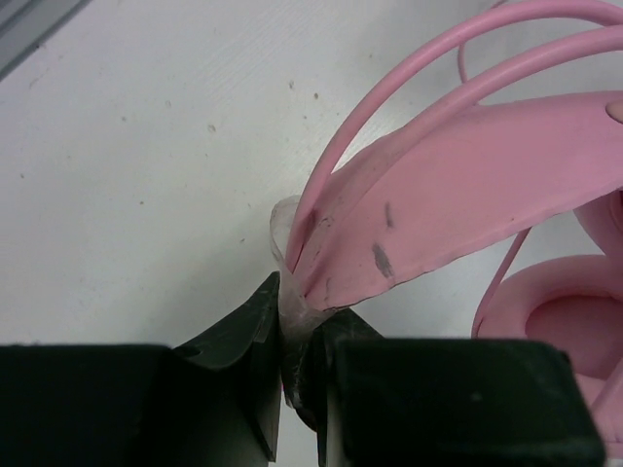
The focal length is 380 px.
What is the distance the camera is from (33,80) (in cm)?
34.9

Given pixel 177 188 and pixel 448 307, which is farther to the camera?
pixel 448 307

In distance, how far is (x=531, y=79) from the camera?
411 millimetres

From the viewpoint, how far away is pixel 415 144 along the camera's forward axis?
0.337 feet

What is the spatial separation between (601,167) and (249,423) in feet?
0.322

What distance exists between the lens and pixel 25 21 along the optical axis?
0.362 m

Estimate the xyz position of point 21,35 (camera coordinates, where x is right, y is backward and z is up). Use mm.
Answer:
(-280, -361, 195)

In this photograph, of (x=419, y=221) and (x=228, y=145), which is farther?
(x=228, y=145)

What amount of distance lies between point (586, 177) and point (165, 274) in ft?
1.156

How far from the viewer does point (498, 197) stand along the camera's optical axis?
3.69 inches

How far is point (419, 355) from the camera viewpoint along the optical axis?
0.109 feet

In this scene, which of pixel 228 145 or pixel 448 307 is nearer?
pixel 228 145

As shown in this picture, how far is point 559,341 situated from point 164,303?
325mm

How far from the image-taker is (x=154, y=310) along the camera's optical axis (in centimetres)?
37.0

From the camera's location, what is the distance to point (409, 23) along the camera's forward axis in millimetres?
391

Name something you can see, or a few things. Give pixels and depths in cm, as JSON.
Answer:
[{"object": "headband", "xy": [458, 195], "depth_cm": 9.7}]

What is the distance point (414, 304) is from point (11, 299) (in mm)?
394

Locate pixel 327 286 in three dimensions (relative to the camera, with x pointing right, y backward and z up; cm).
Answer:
(0.4, -10.2, -1.3)
